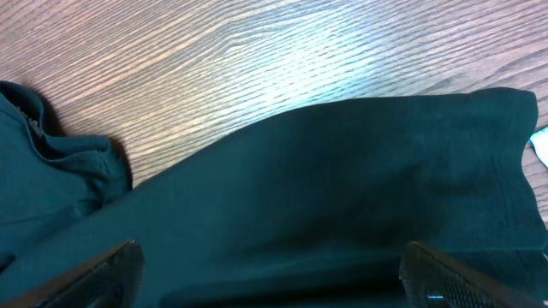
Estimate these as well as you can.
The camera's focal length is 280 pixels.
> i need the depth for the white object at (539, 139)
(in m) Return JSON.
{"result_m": 0.20}
